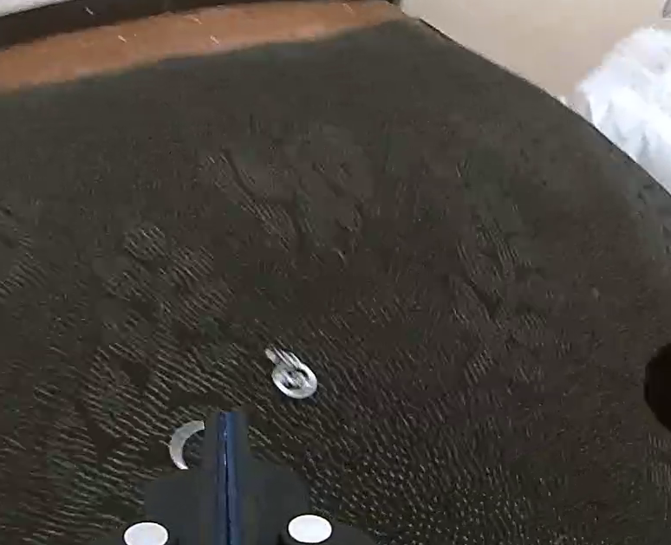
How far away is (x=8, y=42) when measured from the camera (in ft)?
3.715

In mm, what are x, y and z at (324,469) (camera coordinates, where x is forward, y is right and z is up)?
(162, -2, -62)

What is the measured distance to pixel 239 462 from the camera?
0.321 feet

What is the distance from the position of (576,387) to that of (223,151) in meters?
0.198

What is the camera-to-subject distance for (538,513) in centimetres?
16.5

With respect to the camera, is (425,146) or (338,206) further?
(425,146)

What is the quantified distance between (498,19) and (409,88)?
1.310 metres

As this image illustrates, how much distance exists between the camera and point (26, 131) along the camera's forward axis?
24.2 cm

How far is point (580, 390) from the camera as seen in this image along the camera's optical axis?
20.4 cm

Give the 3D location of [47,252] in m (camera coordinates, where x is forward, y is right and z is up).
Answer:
(0.193, -0.116, 0.009)

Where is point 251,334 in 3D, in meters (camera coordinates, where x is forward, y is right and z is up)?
(0.189, -0.030, -0.022)

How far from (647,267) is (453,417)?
0.174 m

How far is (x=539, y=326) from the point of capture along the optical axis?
0.731ft

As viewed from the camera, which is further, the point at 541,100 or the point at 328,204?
the point at 541,100

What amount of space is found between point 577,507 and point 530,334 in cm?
7.6

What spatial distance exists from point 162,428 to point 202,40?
4.372ft

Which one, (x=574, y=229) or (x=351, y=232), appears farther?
(x=574, y=229)

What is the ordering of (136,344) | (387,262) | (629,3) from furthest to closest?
(629,3), (387,262), (136,344)

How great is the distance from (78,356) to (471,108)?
0.288 meters

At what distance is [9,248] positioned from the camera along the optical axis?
190mm

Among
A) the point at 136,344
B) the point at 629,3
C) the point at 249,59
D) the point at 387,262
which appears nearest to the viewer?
the point at 136,344

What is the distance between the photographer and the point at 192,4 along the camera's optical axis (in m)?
1.372

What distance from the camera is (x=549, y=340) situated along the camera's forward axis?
21.9 cm
